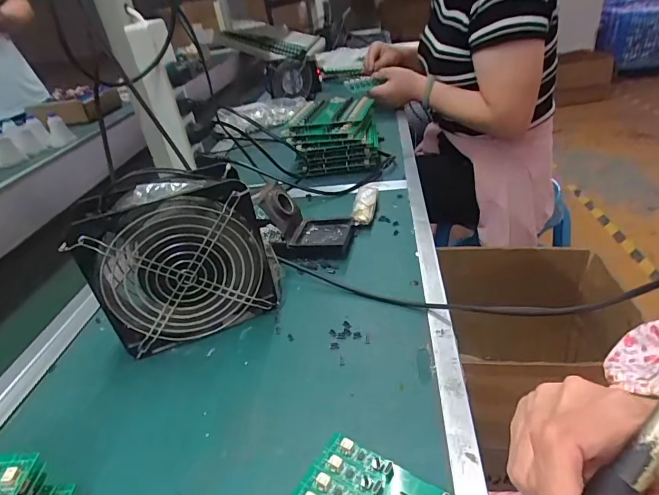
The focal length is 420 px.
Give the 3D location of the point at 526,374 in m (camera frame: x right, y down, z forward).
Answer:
(0.325, 0.209, 0.691)

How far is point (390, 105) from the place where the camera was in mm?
992

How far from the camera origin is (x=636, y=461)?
0.168m

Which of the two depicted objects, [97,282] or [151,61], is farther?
[151,61]

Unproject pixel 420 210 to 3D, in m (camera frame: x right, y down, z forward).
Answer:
(0.122, -0.049, 0.558)

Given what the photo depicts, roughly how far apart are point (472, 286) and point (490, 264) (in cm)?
8.2

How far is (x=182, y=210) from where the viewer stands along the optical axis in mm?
353

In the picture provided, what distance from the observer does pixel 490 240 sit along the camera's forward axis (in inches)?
45.07

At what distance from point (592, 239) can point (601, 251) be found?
0.081 metres

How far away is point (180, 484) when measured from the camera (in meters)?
0.295

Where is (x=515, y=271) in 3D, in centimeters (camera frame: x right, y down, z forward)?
(45.0, 5.8, 101.4)

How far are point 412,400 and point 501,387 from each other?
0.450 m

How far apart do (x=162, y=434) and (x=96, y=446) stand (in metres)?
0.061

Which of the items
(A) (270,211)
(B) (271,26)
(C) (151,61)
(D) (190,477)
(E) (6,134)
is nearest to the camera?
(D) (190,477)

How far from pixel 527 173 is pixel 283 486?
3.224 feet

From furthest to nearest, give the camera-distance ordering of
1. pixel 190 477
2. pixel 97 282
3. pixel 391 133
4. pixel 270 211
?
pixel 391 133 > pixel 270 211 > pixel 97 282 > pixel 190 477

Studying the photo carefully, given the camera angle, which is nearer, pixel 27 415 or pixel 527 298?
pixel 27 415

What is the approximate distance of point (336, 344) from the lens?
0.387 metres

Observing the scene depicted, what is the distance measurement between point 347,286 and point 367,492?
21.3cm

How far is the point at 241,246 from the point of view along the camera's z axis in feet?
1.278

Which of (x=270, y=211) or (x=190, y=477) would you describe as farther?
(x=270, y=211)

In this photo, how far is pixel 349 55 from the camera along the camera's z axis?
157.5 cm

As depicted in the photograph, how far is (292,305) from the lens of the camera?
438mm
